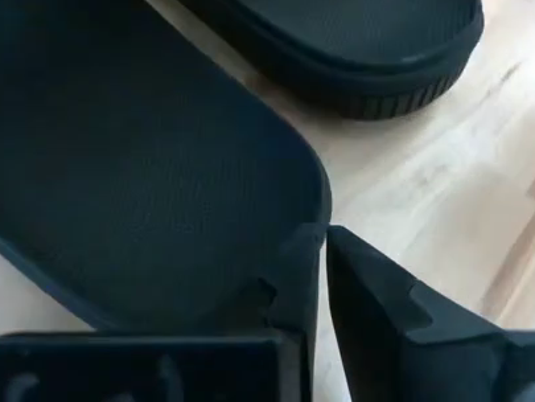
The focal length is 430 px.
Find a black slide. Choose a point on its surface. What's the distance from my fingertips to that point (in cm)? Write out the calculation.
Where the fingertips would meet: at (320, 245), depth ≈ 11.0 cm
Black slide: at (48, 110), depth ≈ 13.1 cm
Forward = object depth - fingertip depth = 13.1 - 11.0 = 2.1 cm
Right of the fingertips ≈ -8.2 cm
Down from the fingertips ≈ -3.8 cm
Total distance = √(forward² + right² + down²) = √(2.1² + (-8.2)² + (-3.8)²) = 9.3 cm
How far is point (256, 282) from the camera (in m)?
0.073
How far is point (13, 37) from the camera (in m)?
0.142
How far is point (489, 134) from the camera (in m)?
0.175
